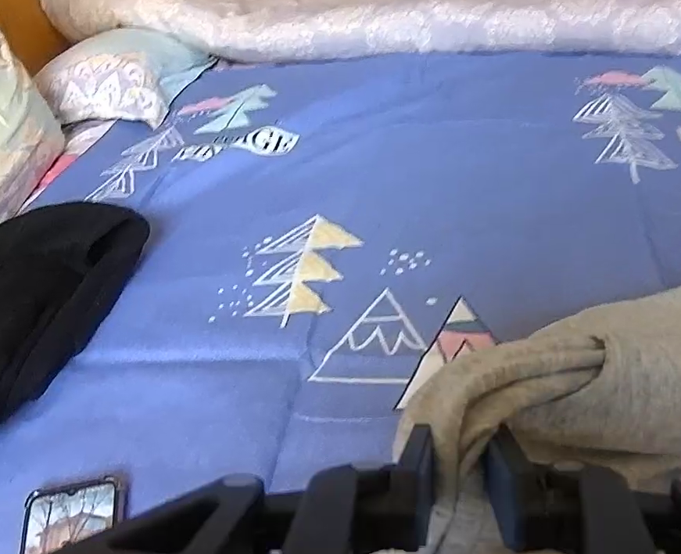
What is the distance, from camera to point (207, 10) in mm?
940

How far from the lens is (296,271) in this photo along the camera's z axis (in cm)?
45.7

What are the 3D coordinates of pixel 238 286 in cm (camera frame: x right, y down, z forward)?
(-8.1, 0.7, 45.7)

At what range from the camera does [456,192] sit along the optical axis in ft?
1.66

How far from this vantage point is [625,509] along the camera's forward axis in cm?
7.5

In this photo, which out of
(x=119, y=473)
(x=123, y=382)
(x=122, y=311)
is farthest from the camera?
(x=122, y=311)

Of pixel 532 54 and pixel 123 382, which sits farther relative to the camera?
pixel 532 54

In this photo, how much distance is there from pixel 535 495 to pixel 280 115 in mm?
679

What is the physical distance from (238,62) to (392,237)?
2.111 ft

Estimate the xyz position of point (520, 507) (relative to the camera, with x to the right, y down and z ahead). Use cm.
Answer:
(3.0, 4.0, 9.1)

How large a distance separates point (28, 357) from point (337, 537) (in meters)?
0.40

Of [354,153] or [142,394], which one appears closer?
[142,394]

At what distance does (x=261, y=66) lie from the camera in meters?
0.92

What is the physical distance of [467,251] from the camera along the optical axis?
43.8 cm

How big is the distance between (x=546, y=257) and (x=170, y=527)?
38.1cm

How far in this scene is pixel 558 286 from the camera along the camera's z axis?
38.7 centimetres

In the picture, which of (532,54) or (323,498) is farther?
(532,54)

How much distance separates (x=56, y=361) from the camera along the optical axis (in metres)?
0.41

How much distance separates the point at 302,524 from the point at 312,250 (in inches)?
15.74

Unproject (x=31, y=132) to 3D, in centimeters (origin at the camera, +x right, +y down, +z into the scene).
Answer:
(-42.9, -19.4, 70.1)

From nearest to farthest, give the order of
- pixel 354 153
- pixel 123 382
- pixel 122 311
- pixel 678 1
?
pixel 123 382
pixel 122 311
pixel 354 153
pixel 678 1

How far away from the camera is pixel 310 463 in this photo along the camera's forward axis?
1.023ft

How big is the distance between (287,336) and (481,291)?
5.44 inches
